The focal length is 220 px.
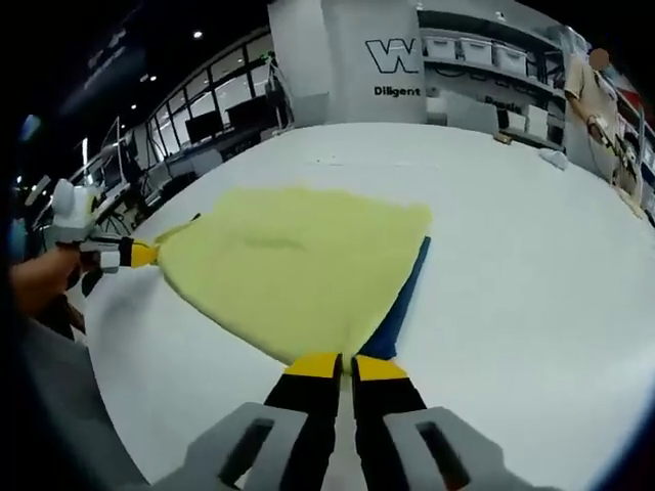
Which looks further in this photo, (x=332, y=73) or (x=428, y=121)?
(x=332, y=73)

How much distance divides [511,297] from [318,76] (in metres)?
2.55

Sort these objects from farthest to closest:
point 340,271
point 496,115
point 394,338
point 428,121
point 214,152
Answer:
1. point 214,152
2. point 428,121
3. point 496,115
4. point 340,271
5. point 394,338

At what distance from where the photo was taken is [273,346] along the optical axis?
147mm

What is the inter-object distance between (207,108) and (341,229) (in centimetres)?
477.5

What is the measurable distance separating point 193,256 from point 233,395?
200 millimetres

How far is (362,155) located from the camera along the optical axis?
452 millimetres

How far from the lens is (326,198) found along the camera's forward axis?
29.9 centimetres

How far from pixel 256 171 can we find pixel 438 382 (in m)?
0.56

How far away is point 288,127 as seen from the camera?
2.13 metres

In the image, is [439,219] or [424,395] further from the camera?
[439,219]

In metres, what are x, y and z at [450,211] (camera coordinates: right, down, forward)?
(0.146, -0.058, 0.250)

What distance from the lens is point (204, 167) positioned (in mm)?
1828

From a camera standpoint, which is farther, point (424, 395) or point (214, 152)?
point (214, 152)

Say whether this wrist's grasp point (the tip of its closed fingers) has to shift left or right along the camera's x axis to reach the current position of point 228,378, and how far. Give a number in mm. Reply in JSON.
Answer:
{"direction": "left", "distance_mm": 95}

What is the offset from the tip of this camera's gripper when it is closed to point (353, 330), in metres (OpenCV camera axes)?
(-0.001, -0.003, 0.015)

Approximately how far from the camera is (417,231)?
219 mm

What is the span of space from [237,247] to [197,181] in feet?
1.82

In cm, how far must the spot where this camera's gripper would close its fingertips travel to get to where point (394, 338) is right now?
2.8

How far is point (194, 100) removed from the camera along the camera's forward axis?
286.3cm

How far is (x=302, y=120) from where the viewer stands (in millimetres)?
2027

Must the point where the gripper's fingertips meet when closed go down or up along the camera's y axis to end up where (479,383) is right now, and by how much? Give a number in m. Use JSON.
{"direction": "down", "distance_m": 0.030}

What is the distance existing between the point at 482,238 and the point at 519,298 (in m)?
0.09

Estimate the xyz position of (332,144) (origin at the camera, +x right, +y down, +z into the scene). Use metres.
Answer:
(-0.020, -0.328, 0.578)

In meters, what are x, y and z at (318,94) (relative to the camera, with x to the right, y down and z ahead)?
(-0.208, -1.678, 1.783)

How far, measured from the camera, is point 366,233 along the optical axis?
22.7 centimetres

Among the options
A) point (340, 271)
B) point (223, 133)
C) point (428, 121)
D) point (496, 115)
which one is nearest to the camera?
point (340, 271)
